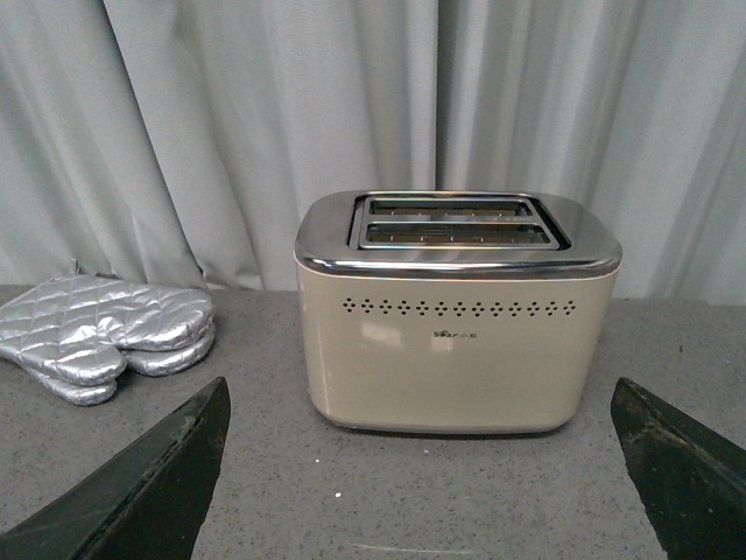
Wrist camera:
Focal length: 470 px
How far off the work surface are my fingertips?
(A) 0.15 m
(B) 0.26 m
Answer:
(B)
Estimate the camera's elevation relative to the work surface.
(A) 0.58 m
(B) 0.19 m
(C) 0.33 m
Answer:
(C)
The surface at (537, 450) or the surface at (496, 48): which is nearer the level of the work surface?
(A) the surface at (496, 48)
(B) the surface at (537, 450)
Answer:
(B)
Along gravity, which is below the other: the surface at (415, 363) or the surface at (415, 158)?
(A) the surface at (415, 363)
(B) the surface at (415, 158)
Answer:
(A)
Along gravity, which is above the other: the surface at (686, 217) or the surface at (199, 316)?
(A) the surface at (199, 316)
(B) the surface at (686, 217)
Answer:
(B)
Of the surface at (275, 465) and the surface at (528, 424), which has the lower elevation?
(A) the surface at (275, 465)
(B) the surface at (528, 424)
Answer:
(A)
